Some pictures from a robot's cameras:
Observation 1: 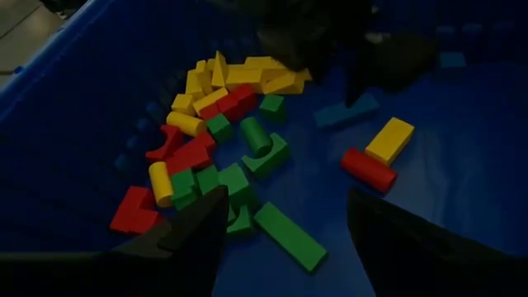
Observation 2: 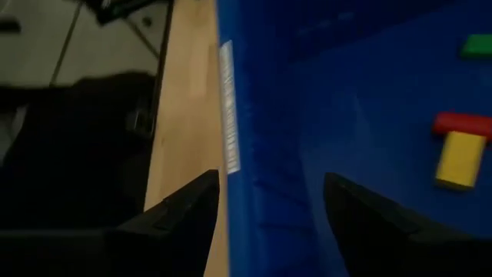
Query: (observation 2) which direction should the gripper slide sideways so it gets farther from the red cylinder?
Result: left
